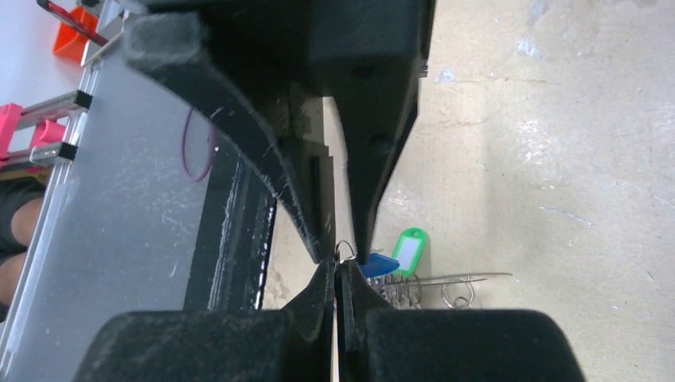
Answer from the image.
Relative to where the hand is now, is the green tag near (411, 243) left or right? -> right
